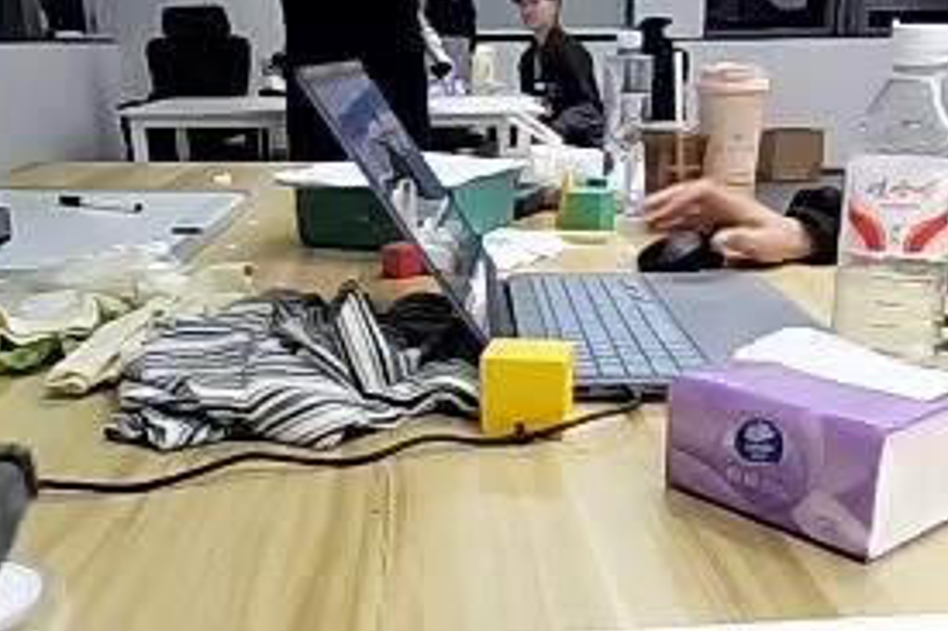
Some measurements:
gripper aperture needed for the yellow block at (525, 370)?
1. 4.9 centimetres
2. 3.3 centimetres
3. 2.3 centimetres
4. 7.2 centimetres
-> 1.
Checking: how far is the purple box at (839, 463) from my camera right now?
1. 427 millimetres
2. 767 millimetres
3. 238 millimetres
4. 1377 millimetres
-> 1.
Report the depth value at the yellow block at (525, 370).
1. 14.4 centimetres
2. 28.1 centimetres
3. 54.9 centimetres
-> 3.
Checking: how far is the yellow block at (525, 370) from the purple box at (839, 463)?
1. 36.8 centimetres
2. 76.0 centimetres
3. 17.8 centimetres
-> 3.
